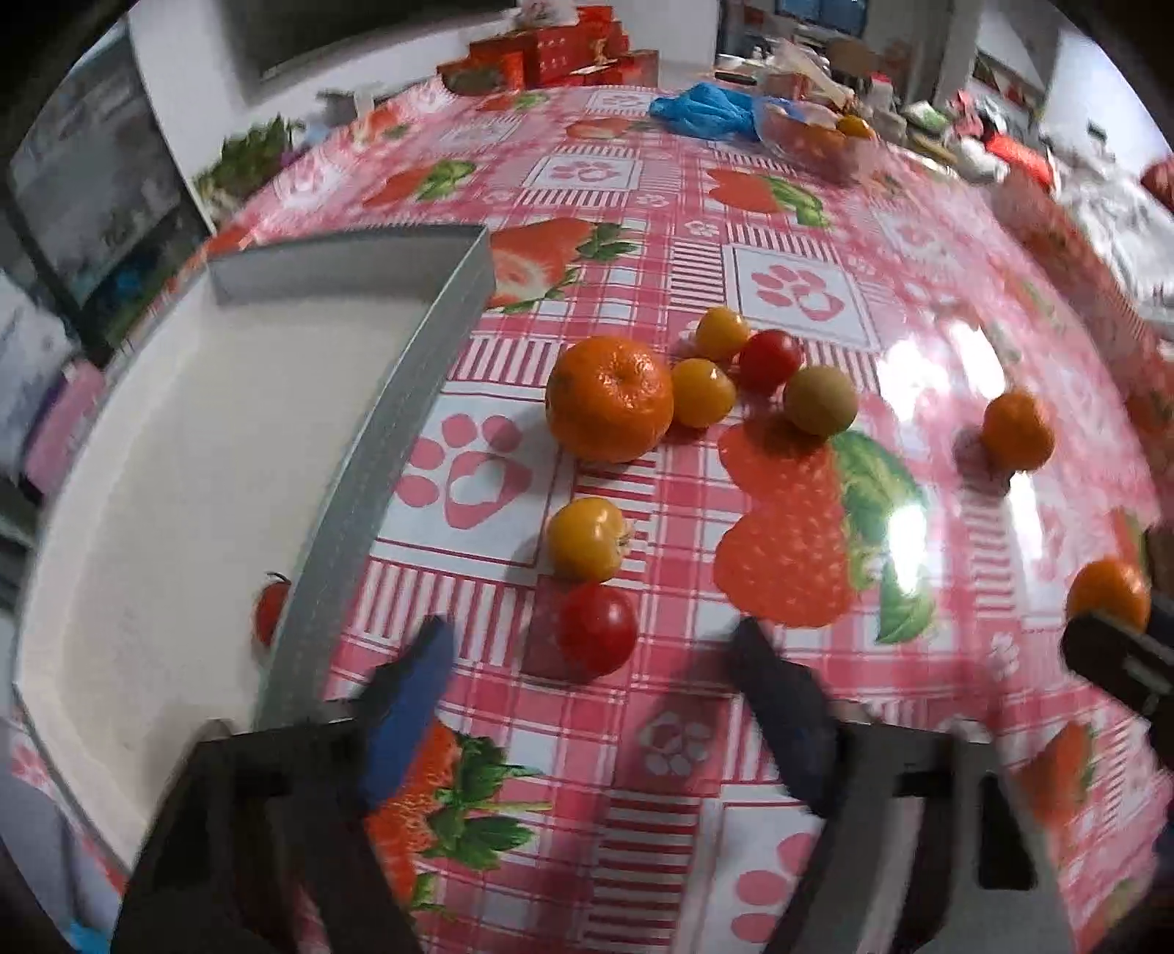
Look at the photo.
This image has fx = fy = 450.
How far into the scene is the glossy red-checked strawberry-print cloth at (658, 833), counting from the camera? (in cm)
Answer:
around 9.8 centimetres
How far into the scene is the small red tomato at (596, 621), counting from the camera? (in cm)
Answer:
around 10.8 centimetres
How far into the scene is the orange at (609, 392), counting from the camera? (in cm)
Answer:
around 12.4 centimetres
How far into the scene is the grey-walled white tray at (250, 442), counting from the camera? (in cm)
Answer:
around 15.4 centimetres
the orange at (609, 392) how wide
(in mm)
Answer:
around 37 millimetres
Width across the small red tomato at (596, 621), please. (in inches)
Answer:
around 0.8 inches
